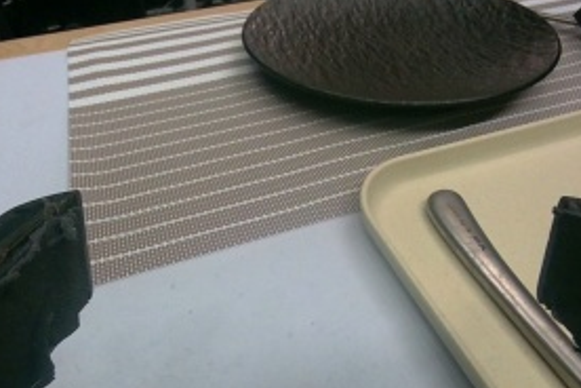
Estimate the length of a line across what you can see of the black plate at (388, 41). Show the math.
Real span ≈ 20.0 cm
Edges: (245, 43), (558, 43)
Apparent span = 558 − 245 = 313 px
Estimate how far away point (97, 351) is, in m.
0.17
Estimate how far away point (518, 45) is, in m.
0.30
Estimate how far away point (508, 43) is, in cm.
30.8
